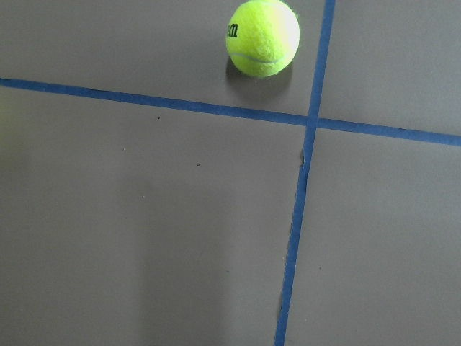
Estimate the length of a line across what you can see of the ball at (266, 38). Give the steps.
Real size ≈ 6.4 cm
Edges: (226, 38), (299, 38)
Size in the image = 299 - 226 = 73 px
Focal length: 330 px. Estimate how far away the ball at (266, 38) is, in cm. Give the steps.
Distance = focal length · real size / size in the image = 330 · 6.4 / 73 = 28.9 cm
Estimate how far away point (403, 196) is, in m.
0.336
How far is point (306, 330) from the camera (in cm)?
34.4
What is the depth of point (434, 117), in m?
0.332
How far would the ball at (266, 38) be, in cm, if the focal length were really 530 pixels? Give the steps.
Distance = focal length · real size / size in the image = 530 · 6.4 / 73 = 46.5 cm
